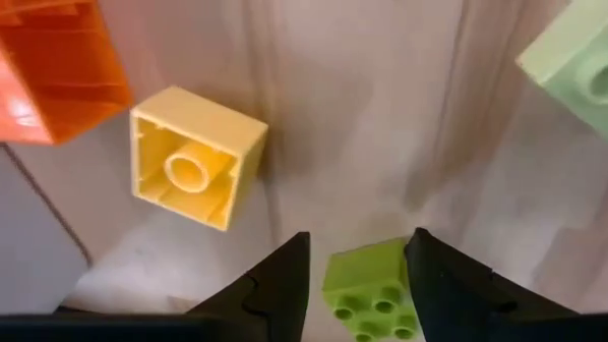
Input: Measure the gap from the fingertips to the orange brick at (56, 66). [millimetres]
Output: 99 millimetres in a straight line.
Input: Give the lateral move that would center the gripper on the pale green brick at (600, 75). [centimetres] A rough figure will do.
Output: Close to 4 centimetres to the right.
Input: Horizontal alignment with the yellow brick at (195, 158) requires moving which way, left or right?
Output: Looks like left.
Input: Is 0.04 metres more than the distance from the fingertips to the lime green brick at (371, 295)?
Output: Yes.
